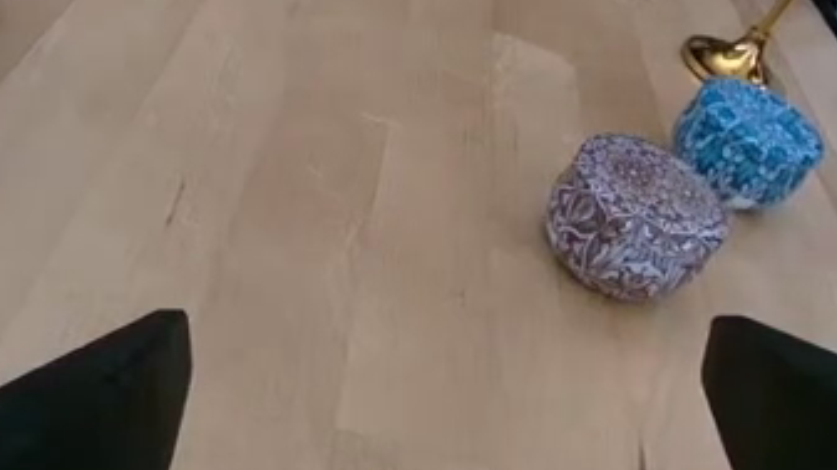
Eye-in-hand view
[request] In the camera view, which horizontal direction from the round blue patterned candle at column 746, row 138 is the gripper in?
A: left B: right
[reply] A
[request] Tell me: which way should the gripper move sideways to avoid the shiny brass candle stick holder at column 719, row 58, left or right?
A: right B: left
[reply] B
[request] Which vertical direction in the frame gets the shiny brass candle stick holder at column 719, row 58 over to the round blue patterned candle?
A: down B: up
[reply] A
